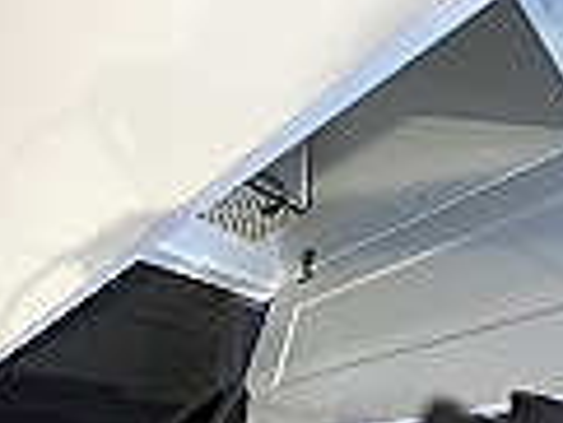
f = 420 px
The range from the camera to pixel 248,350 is 0.997 meters.
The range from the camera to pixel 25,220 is 0.256 meters.
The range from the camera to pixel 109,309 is 0.805 meters.
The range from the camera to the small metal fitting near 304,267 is 1.003 meters.
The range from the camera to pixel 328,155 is 1.105 meters.
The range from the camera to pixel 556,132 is 0.661 meters.
